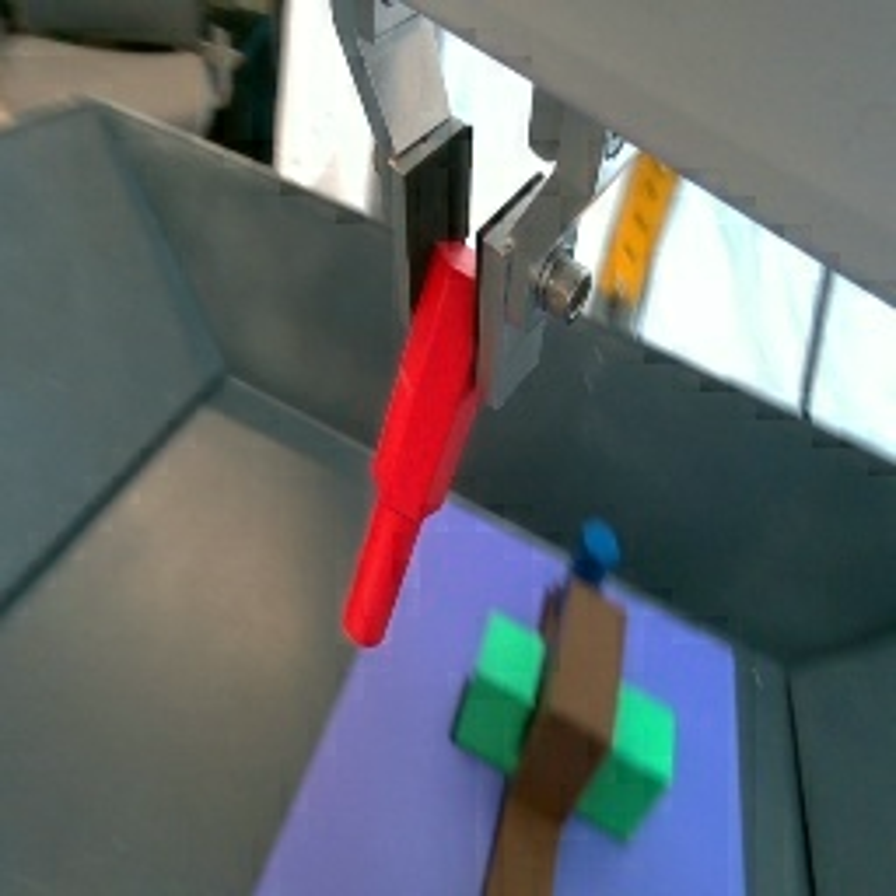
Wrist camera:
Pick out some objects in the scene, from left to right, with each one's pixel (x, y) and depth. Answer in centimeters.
- gray bin: [197, 348], 50.6 cm
- purple board: [386, 803], 28.1 cm
- green block: [498, 698], 27.4 cm
- brown wooden block: [523, 862], 26.6 cm
- brown wooden block: [554, 600], 35.8 cm
- brown wooden block: [568, 736], 24.3 cm
- green block: [638, 768], 25.9 cm
- yellow ruler: [649, 194], 41.0 cm

